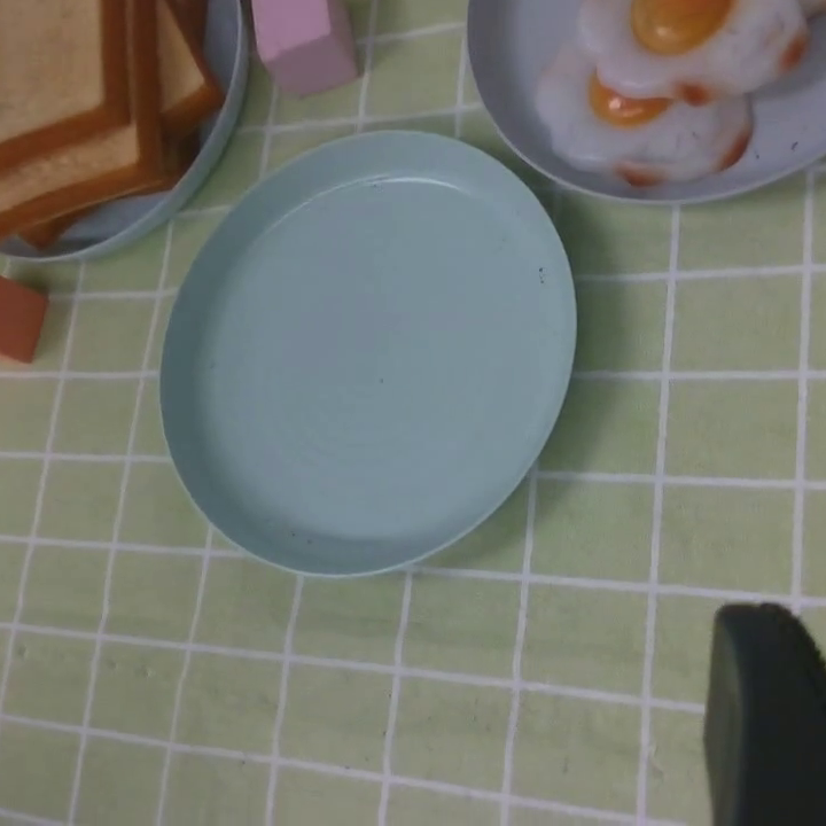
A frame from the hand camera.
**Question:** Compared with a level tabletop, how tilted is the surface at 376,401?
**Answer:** roughly 0 degrees

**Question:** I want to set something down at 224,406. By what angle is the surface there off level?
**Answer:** roughly 6 degrees

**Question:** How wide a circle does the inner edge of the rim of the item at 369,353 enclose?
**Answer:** roughly 0.174 m

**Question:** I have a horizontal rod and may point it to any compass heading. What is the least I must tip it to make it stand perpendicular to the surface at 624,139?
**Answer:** roughly 88 degrees

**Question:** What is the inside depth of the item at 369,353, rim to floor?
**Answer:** roughly 0.015 m

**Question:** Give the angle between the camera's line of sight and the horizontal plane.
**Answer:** roughly 62 degrees

